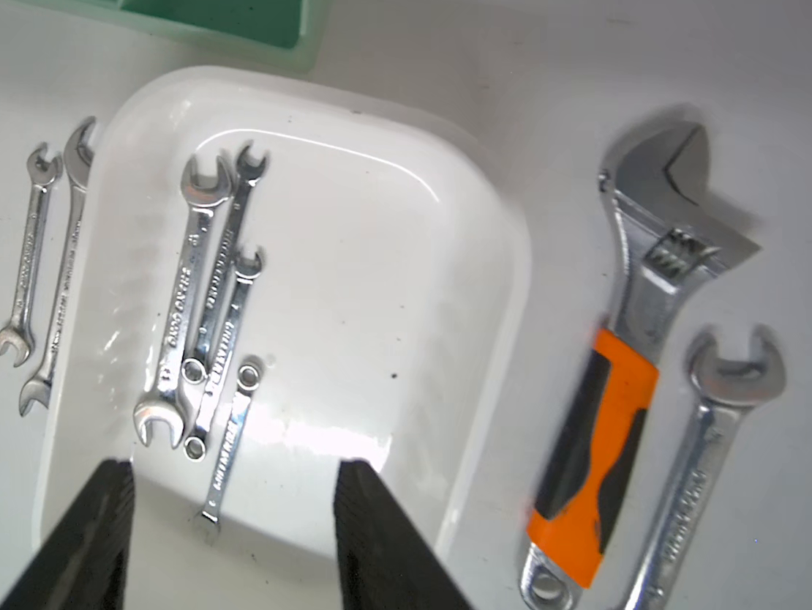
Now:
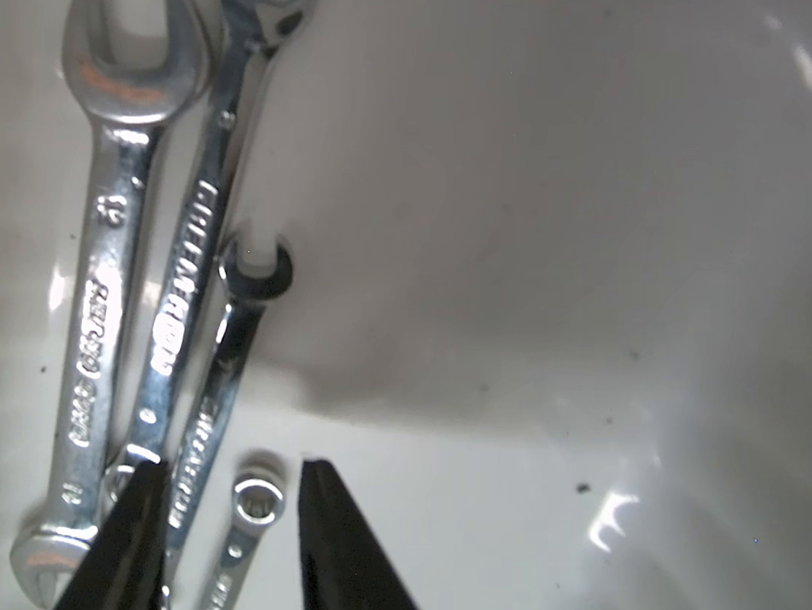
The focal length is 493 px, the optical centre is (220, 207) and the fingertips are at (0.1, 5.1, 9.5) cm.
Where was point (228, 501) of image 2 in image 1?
[236, 379]
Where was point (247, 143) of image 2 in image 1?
[244, 216]
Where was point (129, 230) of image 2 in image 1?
[199, 250]
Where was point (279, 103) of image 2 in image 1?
[255, 202]
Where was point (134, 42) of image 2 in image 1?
[205, 178]
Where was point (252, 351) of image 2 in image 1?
[247, 306]
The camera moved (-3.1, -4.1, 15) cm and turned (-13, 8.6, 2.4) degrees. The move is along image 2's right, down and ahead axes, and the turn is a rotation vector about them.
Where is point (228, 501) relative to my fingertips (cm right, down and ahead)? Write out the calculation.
Match in image 1: (236, 379)
Lens distortion: small
Corrected for the turn = (236, 379) rotated by (13, -8.6, -2.4) degrees = (167, 262)
Shift in y = 262 - 501 = -239 px
Pixels from centre = 262 - 207 = 55 px
Depth = (focal length · move down - pixels from centre · move ahead) / shift = (493 · (-4.1) - 55 · 15) / (-239) = (-2021.3 - 825) / (-239) = -2846.3 / (-239) = 11.9 cm
Right of the camera ≈ 0.2 cm
Down from the camera ≈ 6.6 cm
From the fingertips = (right, down, depth) - fingertips = (0.2, 6.6, 11.9) - (0.1, 5.1, 9.5) = (0.1, 1.5, 2.4) cm
Is that point where the fingertips would close? no
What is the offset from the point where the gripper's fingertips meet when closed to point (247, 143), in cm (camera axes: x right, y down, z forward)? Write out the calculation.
Match in image 1: (244, 216)
Lens distortion: small
Corrected for the turn = (244, 216) rotated by (13, -8.6, -2.4) degrees = (167, 103)
Shift in x = 167 - 247 = -80 px
Pixels from centre = 167 - 220 = -53 px
Depth = (focal length · move right - pixels from centre · move ahead) / shift = (493 · (-3.1) - (-53) · 15) / (-80) = (-1528.3 - (-795)) / (-80) = -733.3 / (-80) = 9.2 cm
Right of the camera = (x - centre x) · depth / focal length = (247 - 220) · 9.2 / 493 = 0.5 cm
Down from the camera = (y - centre y) · depth / focal length = (143 - 207) · 9.2 / 493 = -1.2 cm
From the fingertips = (right, down, depth) - fingertips = (0.5, -1.2, 9.2) - (0.1, 5.1, 9.5) = (0.4, -6.3, -0.3) cm
Is that point where the fingertips would close? no
